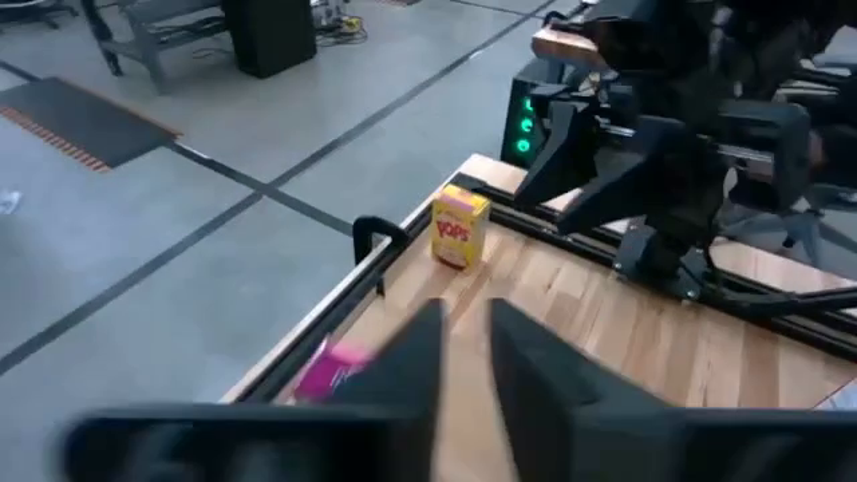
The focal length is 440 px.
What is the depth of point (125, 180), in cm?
234.5
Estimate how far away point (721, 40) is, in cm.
25.4
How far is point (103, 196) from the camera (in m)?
2.226
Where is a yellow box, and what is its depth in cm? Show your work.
Position in the image: (459, 228)
Opposite edges: (432, 223), (483, 232)
Apparent size = √((483 − 432)² + (232 − 223)²) = 52 px
Real size ≈ 7.9 cm
Depth = focal length × real size / apparent size = 440 × 7.9 / 52 = 66.8 cm
